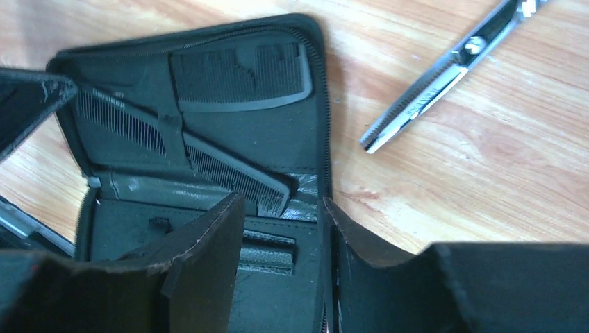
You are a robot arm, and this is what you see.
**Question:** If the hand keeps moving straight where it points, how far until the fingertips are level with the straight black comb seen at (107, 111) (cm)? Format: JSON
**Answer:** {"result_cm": 9.0}

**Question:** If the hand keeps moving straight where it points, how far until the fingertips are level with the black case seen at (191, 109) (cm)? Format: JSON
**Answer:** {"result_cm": 7.1}

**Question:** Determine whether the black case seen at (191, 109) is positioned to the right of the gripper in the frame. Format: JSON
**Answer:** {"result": false}

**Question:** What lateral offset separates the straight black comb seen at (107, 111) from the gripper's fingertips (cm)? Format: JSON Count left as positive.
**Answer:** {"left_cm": 13.2}

